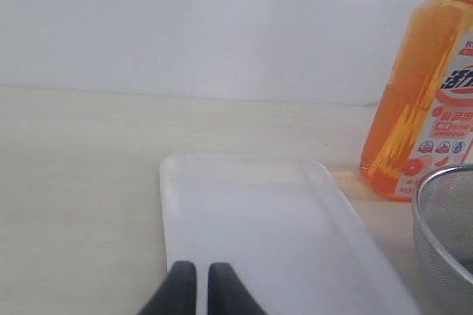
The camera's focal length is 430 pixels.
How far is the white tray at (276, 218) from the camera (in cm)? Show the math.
Physical span ≈ 19.7 cm
Edge pixels: (167, 253), (377, 248)
Span in pixels = sqrt((377 - 167)^2 + (253 - 248)^2) = 210 px
Depth = focal length * physical span / span in pixels = 430 * 19.7 / 210 = 40.3 cm
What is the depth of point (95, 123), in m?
0.573
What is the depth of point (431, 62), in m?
0.395
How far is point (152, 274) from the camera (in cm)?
36.0
